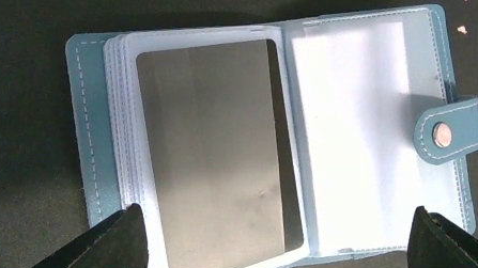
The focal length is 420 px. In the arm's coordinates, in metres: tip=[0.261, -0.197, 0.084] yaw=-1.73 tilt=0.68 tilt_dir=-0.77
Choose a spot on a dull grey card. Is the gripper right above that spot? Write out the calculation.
Dull grey card: at (216, 161)
Spot straight below the gripper: (216, 190)
Offset right in the picture ~ -0.001 m
Offset up in the picture ~ 0.011 m
Picture right, in the arm's axes = (cos(yaw), sin(yaw)) = (cos(-1.73), sin(-1.73)) = (-0.159, -0.987)
Picture up, in the arm's axes = (-sin(yaw), cos(yaw)) = (0.987, -0.159)
Move = offset right * picture right + offset up * picture up = -0.001 * (-0.159, -0.987) + 0.011 * (0.987, -0.159) = (0.011, -0.001) m
Goal = tip + move = (0.261, -0.197) + (0.011, -0.001) = (0.272, -0.198) m
Distance to move = sqrt(0.011**2 + (-0.001)**2) = 0.011 m
Lined up (within 0.02 m)? 0.011 < 0.02, so yes
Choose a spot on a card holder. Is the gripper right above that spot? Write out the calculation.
Card holder: at (371, 139)
Spot straight below the gripper: (216, 190)
Offset right in the picture ~ 0.062 m
Offset up in the picture ~ 0.019 m
Picture right, in the arm's axes = (cos(yaw), sin(yaw)) = (cos(-1.73), sin(-1.73)) = (-0.159, -0.987)
Picture up, in the arm's axes = (-sin(yaw), cos(yaw)) = (0.987, -0.159)
Move = offset right * picture right + offset up * picture up = 0.062 * (-0.159, -0.987) + 0.019 * (0.987, -0.159) = (0.009, -0.064) m
Goal = tip + move = (0.261, -0.197) + (0.009, -0.064) = (0.270, -0.261) m
Distance to move = sqrt(0.009**2 + (-0.064)**2) = 0.065 m
Lined up (within 0.02 m)? 0.065 >= 0.02, so no
